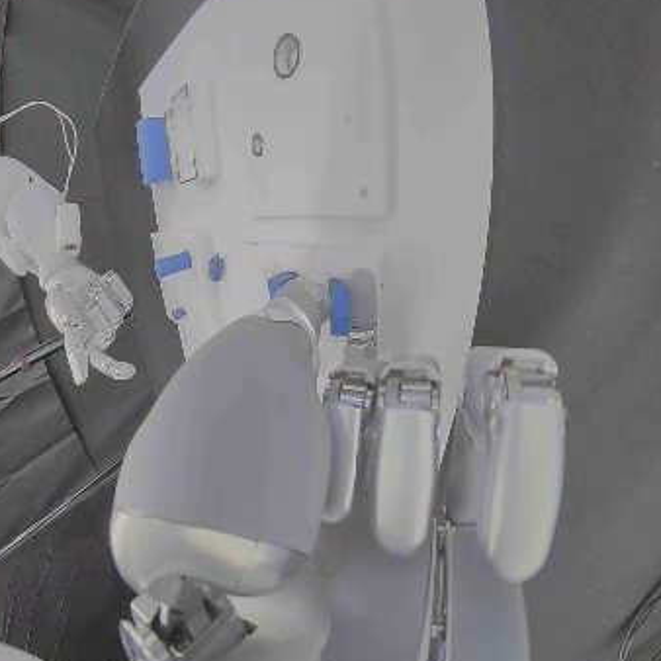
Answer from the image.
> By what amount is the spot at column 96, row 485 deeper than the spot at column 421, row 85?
690 mm.
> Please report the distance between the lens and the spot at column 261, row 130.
152 mm.
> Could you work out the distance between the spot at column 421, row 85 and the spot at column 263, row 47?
105 mm.
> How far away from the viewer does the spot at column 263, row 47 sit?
131 mm.
